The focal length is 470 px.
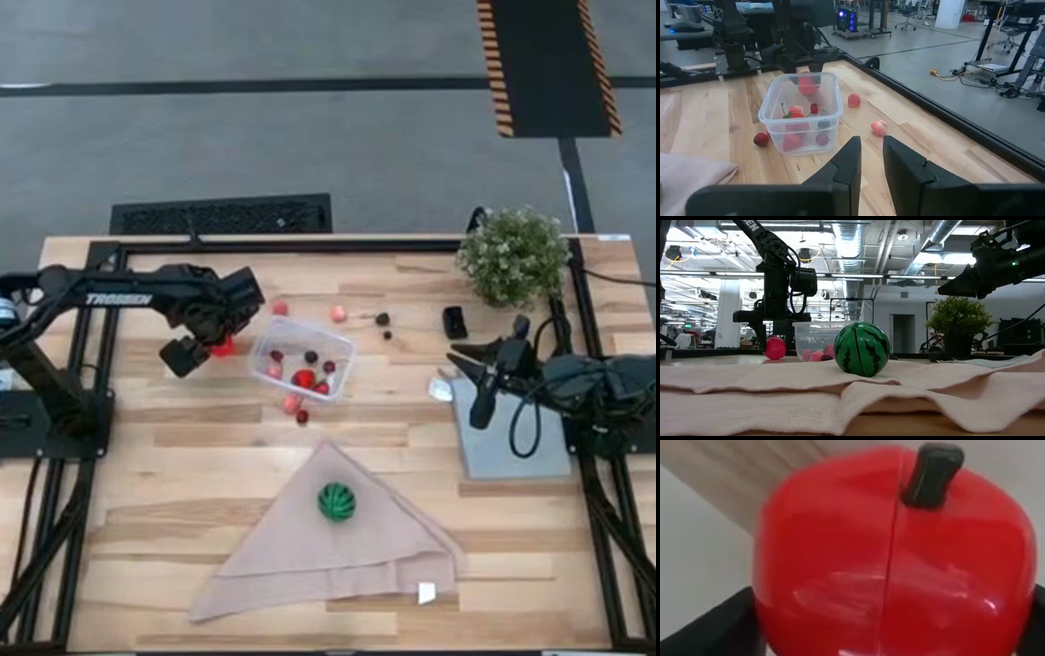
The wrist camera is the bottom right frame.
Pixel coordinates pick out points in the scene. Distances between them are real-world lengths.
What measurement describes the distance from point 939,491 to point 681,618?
8.1cm

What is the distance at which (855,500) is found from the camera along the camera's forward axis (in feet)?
0.283

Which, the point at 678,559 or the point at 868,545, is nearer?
the point at 868,545

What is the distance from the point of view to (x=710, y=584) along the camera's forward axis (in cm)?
12.5

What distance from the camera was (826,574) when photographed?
0.268ft

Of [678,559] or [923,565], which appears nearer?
[923,565]

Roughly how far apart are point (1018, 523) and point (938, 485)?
19 mm

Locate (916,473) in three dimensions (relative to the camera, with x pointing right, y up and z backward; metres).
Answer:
(0.011, 0.013, -0.083)

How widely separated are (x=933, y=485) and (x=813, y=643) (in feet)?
0.115

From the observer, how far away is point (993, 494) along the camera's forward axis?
9.1 centimetres

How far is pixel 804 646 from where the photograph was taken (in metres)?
0.085

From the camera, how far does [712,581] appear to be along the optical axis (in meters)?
0.125

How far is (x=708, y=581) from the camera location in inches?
4.91

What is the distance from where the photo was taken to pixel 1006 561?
8.5cm

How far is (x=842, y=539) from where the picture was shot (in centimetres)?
8.3

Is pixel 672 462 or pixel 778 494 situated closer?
pixel 778 494

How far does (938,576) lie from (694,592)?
73 millimetres

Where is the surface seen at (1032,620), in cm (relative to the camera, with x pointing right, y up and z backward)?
(3.6, -1.4, -9.5)

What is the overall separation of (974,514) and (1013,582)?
1.4 centimetres

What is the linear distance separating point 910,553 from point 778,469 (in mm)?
51

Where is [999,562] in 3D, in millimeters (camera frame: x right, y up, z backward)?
(26, -2, -84)
